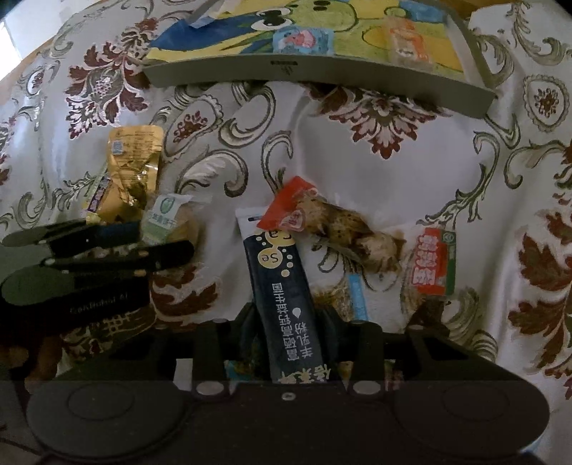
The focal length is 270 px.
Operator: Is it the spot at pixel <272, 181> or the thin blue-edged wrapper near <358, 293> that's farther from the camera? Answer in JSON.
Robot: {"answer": "spot at pixel <272, 181>"}
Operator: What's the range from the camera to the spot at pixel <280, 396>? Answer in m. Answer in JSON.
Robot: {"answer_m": 0.053}
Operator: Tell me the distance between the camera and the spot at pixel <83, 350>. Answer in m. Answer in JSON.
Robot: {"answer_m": 0.149}
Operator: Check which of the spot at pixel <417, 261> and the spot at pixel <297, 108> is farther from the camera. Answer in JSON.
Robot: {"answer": "spot at pixel <297, 108>"}
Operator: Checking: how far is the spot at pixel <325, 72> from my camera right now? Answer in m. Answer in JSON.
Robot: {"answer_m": 0.190}
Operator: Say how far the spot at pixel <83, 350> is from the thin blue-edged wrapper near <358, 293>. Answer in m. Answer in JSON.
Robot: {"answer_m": 0.211}
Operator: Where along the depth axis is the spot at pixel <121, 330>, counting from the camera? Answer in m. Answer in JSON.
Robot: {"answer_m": 0.160}
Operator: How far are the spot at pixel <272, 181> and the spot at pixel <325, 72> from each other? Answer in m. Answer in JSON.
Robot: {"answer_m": 0.106}
